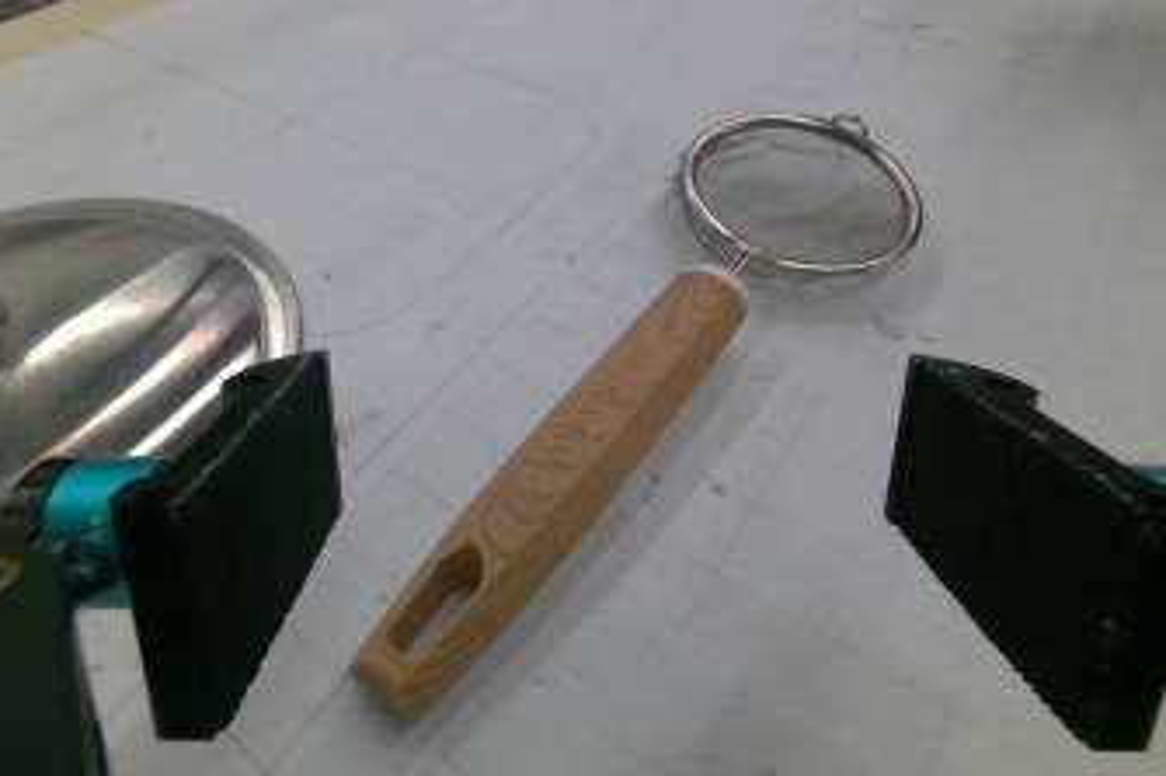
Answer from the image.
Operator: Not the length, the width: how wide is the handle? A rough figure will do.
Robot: 0.02 m
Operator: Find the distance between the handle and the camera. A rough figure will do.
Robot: 0.15 m
